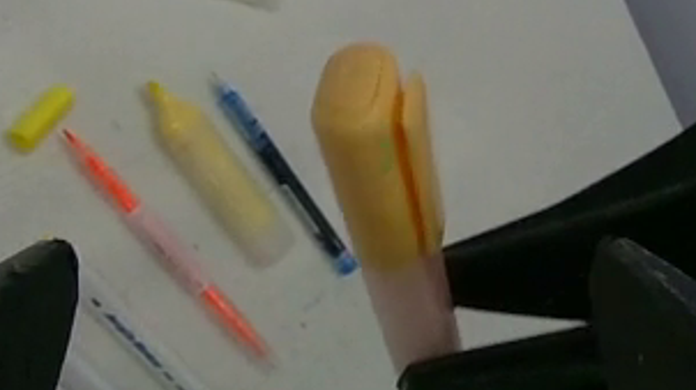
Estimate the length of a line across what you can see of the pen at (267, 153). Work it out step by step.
True span ≈ 12.2 cm
Edge pixels: (212, 75), (350, 271)
Span in pixels = sqrt((350 - 212)^2 + (271 - 75)^2) = 240 px
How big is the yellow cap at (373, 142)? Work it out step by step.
True span ≈ 4.4 cm
Edge pixels: (360, 44), (391, 268)
Span in pixels = sqrt((391 - 360)^2 + (268 - 44)^2) = 226 px
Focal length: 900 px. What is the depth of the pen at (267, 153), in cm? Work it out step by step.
Depth = focal length * true span / span in pixels = 900 * 12.2 / 240 = 45.8 cm
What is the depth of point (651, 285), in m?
0.117
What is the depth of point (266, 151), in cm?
44.9
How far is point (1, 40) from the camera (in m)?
0.379
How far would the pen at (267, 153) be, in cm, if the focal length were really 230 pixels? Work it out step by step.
Depth = focal length * true span / span in pixels = 230 * 12.2 / 240 = 11.7 cm
